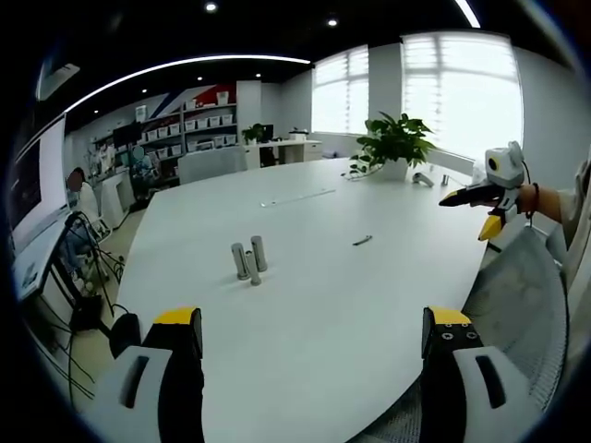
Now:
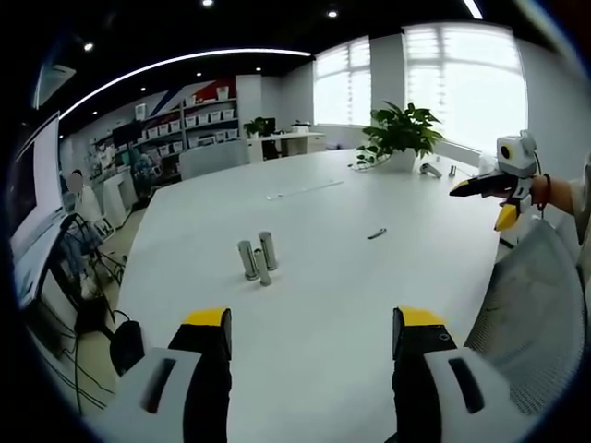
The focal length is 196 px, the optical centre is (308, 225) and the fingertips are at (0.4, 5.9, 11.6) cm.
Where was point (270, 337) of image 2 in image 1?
[257, 332]
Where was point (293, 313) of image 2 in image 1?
[280, 311]
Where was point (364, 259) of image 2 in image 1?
[352, 265]
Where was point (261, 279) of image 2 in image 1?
[252, 279]
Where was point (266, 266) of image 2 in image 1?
[256, 267]
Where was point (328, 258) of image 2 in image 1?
[316, 262]
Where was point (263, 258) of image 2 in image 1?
[254, 260]
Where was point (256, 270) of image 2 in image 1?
[247, 271]
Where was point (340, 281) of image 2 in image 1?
[326, 284]
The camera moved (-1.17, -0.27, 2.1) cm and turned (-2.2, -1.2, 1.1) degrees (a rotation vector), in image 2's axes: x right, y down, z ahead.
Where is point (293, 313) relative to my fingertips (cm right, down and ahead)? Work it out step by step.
Match in image 1: (280, 311)
Lens distortion: too large to triangulate
Estimated depth ≈ 24.4 cm
Right of the camera ≈ -2.1 cm
Down from the camera ≈ 11.9 cm
Offset = (right, down, depth) - fingertips = (-2.1, 11.9, 24.4) - (0.4, 5.9, 11.6) = (-2.5, 6.0, 12.8) cm
Would closing now pinch that exact spot? no
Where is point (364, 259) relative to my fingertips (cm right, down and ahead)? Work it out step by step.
Match in image 1: (352, 265)
Lens distortion: small
With the camera's turn undone = (352, 265) rotated by (2.2, 1.2, -1.1) degrees = (357, 257)
Shift in x = 357 - 364 = -7 px, too small to triangulate
Estimated depth ≈ 33.4 cm
Right of the camera ≈ 9.8 cm
Down from the camera ≈ 6.2 cm
Offset = (right, down, depth) - fingertips = (9.8, 6.2, 33.4) - (0.4, 5.9, 11.6) = (9.4, 0.3, 21.8) cm
Would closing now pinch that exact spot? no
